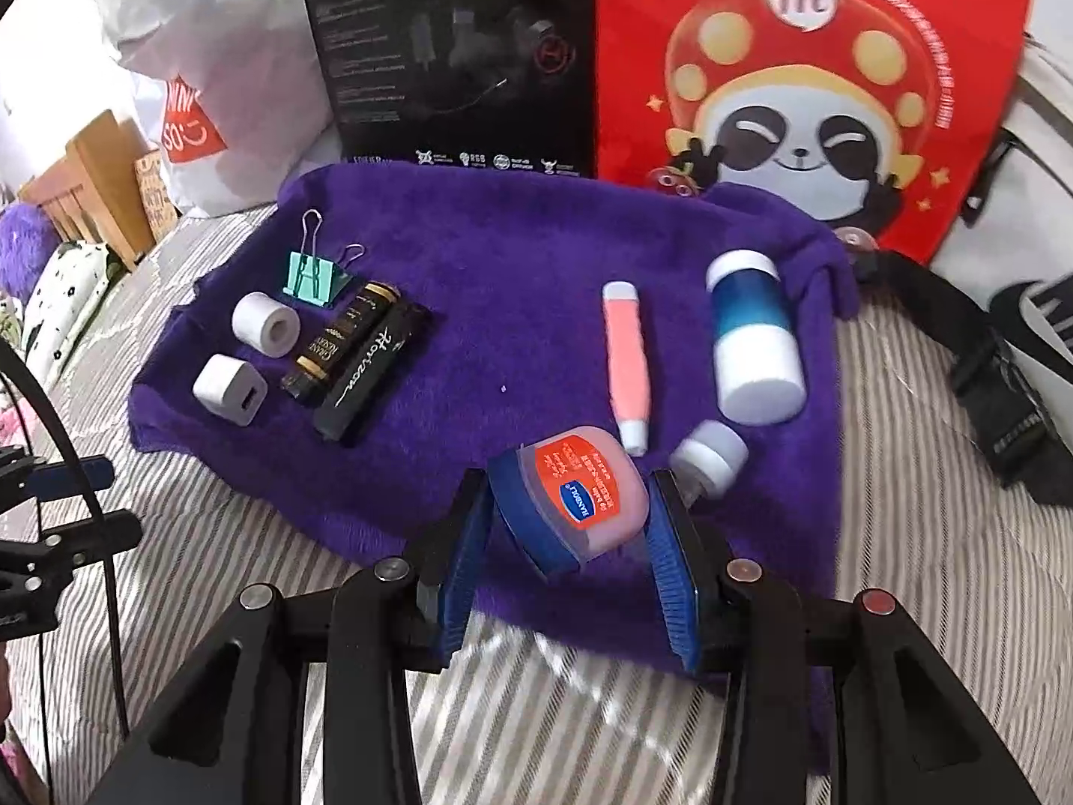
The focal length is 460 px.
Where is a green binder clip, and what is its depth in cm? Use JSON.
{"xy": [315, 279], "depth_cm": 23.1}
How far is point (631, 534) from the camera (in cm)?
10.9
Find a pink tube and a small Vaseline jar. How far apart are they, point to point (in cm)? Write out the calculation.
Pink tube: at (623, 330), depth ≈ 20.3 cm
Small Vaseline jar: at (569, 496), depth ≈ 10.7 cm
Difference in the image plane ≈ 5.2 cm
Depth difference = 20.3 - 10.7 = 9.6 cm
Total distance = sqrt(difference in the image plane^2 + depth difference^2) = sqrt(5.2^2 + 9.6^2) = 10.9 cm
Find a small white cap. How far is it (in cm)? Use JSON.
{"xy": [715, 452], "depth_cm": 15.6}
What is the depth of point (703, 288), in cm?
22.8
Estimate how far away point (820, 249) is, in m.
0.197
